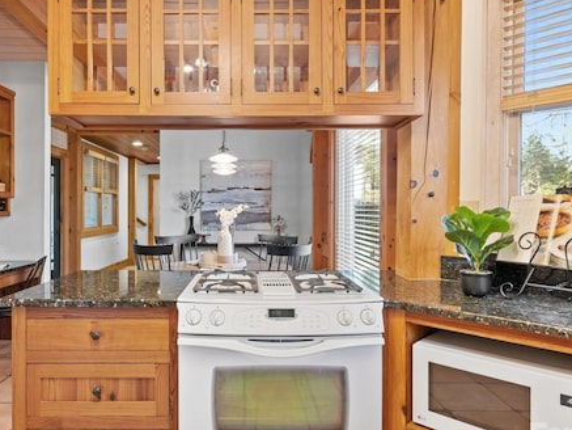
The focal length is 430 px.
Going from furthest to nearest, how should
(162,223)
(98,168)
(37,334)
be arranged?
(98,168) → (162,223) → (37,334)

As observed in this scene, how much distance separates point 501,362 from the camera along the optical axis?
4.64 ft

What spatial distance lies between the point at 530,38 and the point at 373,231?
1.40m

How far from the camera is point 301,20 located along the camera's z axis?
1.99 m

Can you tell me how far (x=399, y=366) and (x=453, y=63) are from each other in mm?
1449

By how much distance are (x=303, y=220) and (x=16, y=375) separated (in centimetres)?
480

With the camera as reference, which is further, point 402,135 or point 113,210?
point 113,210

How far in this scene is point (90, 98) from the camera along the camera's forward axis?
1868 millimetres

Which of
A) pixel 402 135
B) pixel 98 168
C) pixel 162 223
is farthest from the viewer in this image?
pixel 98 168

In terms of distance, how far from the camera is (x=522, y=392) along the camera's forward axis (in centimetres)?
138

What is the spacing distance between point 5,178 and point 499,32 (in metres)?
3.95

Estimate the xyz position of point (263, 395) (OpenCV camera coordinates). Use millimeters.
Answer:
(-86, 670, 1590)

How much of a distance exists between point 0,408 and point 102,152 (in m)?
5.98

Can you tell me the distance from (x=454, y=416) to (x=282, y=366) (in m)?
0.61

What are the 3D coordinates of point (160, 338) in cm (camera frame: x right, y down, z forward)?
(-49, 48, 163)

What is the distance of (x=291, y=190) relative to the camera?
6.19 meters

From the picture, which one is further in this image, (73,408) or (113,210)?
(113,210)

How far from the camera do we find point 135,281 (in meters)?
2.01

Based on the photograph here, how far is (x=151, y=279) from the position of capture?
81.2 inches

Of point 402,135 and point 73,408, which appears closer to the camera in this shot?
point 73,408

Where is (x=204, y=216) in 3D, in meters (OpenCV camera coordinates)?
(-1.16, 0.03, 5.99)

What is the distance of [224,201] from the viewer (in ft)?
19.8

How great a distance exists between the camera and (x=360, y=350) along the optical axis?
5.31 ft
